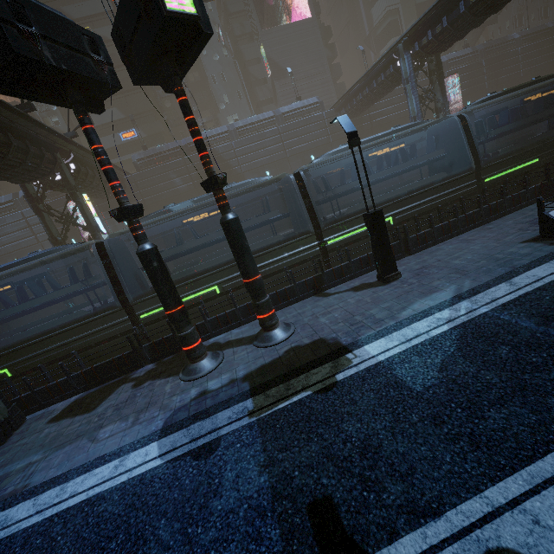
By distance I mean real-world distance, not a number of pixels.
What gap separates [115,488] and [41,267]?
3534cm

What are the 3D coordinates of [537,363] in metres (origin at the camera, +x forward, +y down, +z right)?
(4.59, 1.44, 4.32)

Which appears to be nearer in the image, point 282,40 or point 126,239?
point 126,239

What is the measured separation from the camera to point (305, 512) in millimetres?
3672

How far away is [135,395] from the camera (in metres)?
8.27

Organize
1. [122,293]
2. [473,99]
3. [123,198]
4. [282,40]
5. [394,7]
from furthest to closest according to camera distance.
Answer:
1. [394,7]
2. [282,40]
3. [473,99]
4. [122,293]
5. [123,198]

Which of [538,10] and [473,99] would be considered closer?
[473,99]

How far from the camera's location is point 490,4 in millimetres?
16312

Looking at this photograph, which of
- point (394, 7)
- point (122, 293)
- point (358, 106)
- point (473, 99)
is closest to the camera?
point (122, 293)

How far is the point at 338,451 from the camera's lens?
4.34 m

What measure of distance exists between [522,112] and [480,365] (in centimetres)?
1748

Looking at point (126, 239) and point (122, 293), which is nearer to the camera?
point (122, 293)

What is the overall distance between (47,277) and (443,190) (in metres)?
17.9

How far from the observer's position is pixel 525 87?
1385 cm

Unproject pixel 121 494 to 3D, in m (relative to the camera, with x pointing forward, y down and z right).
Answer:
(4.98, 3.92, -2.80)

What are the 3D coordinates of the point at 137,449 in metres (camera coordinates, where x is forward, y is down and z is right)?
(5.97, 3.72, -3.01)

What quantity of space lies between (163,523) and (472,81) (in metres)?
53.2

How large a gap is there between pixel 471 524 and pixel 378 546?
103 centimetres

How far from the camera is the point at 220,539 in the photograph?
3.72 meters

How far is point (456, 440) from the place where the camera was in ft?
12.8

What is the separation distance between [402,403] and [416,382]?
1.94 ft

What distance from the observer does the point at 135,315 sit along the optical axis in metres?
11.7

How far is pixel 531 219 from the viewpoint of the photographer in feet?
34.8
